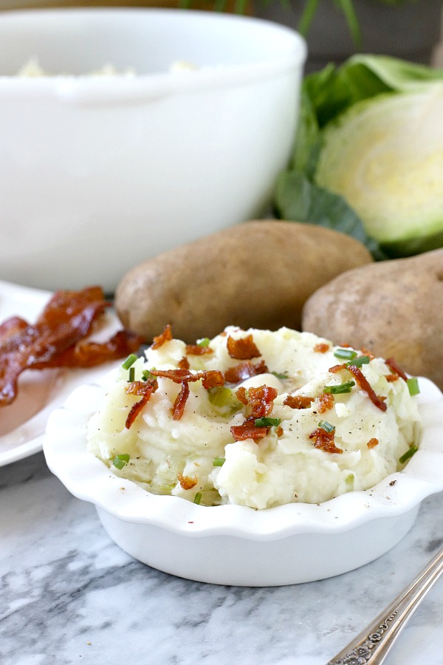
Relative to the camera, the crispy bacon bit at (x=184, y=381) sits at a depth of 0.424 metres.
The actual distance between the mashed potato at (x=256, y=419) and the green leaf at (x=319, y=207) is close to 0.252 metres.
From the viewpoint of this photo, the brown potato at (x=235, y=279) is 0.549 metres away.
